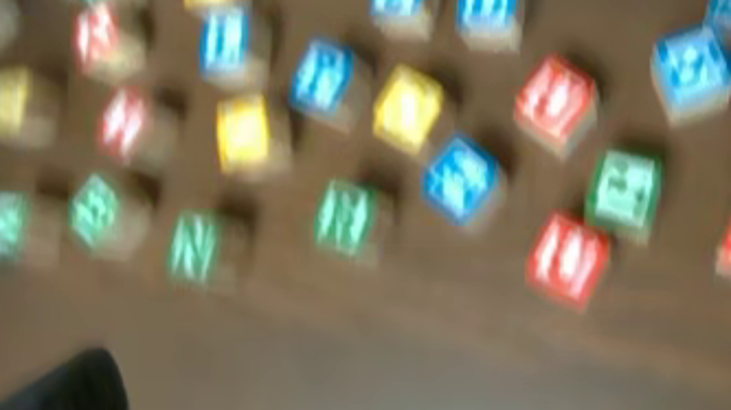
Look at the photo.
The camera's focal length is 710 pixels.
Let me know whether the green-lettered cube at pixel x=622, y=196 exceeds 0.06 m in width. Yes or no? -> No
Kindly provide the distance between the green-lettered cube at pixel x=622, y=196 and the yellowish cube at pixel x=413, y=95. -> The distance is about 0.118 m.
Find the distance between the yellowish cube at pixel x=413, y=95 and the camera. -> About 0.375 m.
